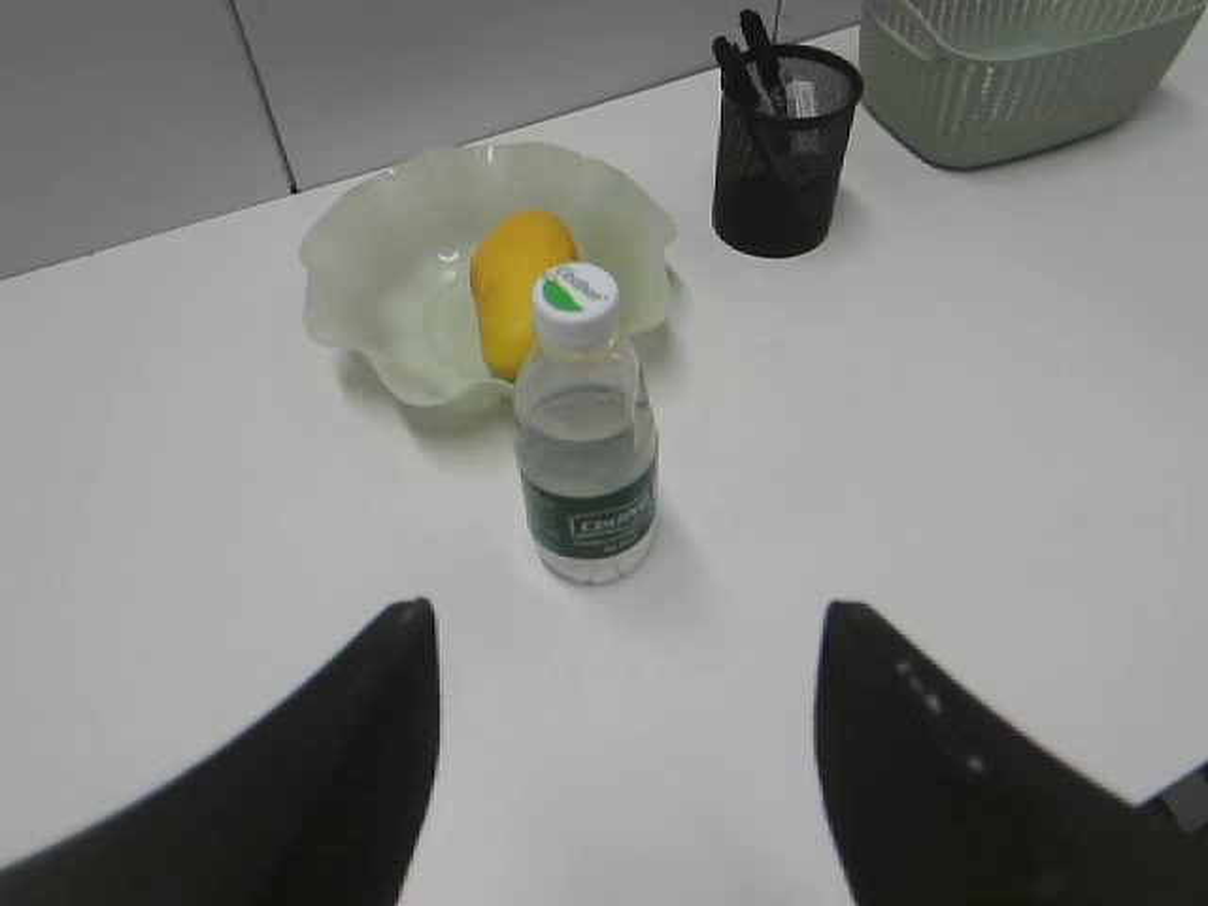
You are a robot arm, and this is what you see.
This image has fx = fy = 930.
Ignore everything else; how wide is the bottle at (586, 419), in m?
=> 0.056 m
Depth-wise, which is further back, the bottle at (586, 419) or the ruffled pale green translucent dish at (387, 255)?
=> the ruffled pale green translucent dish
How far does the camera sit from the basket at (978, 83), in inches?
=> 22.8 in
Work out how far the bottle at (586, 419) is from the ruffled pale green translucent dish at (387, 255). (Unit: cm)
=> 26.3 cm
